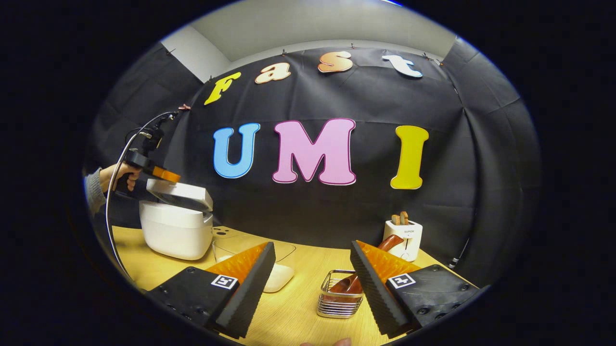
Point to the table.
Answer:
(288, 312)

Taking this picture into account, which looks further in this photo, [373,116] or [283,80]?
[283,80]

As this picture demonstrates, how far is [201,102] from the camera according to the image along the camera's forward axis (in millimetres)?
841

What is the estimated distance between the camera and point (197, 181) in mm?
782

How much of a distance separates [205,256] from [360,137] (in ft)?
2.646

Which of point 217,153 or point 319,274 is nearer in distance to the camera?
point 319,274

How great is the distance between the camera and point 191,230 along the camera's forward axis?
1.071 feet

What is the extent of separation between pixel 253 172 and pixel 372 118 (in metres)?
0.618

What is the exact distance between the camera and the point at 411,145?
0.544 metres

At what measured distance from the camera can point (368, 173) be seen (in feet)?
1.948

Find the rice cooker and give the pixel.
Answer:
[175, 231]

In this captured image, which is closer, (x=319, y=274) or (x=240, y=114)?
(x=319, y=274)

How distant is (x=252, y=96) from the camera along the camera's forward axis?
2.410 ft

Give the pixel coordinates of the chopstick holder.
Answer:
(340,300)

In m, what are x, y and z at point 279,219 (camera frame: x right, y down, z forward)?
(-0.149, 0.233, 0.709)

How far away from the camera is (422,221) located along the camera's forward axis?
1.731ft

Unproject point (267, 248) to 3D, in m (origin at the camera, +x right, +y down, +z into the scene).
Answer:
(-0.040, 0.075, 0.126)

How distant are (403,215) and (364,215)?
0.170 metres

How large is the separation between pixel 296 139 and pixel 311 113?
6.24 inches

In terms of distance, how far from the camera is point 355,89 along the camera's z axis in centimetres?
62.1
